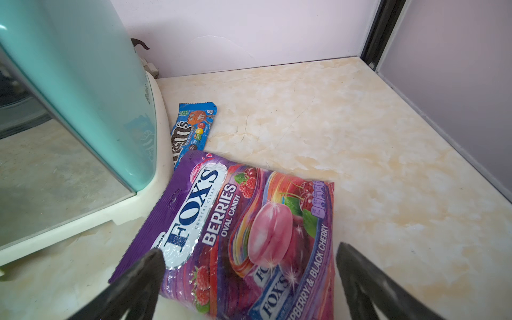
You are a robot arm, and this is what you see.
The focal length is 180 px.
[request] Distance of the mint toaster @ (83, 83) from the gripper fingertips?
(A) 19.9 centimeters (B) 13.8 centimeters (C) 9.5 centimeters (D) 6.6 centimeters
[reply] B
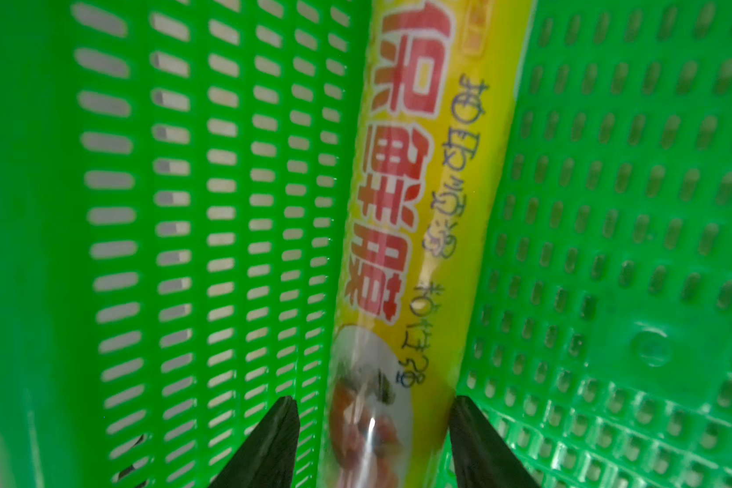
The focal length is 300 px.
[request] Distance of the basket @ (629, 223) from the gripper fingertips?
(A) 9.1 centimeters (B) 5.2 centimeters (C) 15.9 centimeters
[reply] A
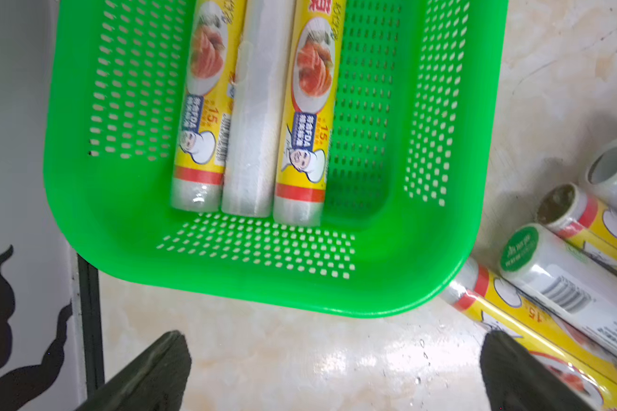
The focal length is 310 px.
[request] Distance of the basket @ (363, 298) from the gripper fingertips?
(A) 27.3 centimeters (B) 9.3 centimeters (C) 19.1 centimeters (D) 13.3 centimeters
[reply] B
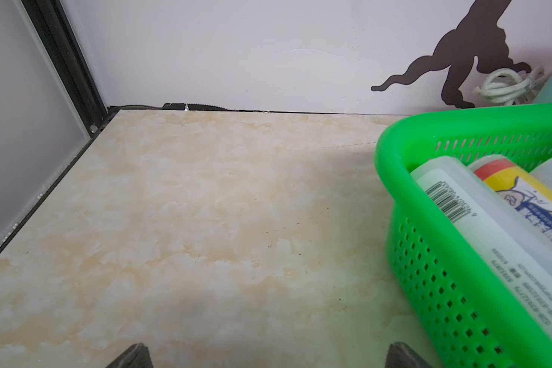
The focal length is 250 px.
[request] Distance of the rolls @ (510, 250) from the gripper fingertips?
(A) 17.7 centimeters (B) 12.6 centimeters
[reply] B
